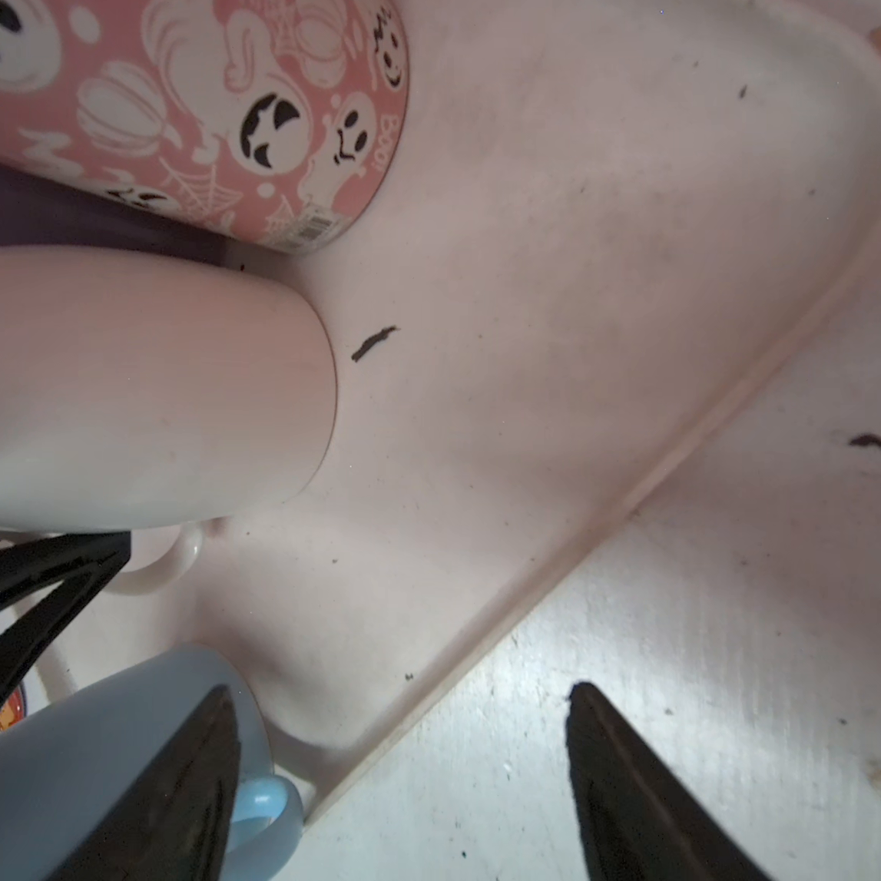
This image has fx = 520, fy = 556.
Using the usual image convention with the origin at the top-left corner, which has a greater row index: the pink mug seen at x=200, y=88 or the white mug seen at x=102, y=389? the white mug
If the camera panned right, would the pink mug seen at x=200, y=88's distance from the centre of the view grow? yes
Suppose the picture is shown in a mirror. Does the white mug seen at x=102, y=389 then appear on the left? no
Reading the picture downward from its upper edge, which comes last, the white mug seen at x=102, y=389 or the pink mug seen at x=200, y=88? the white mug
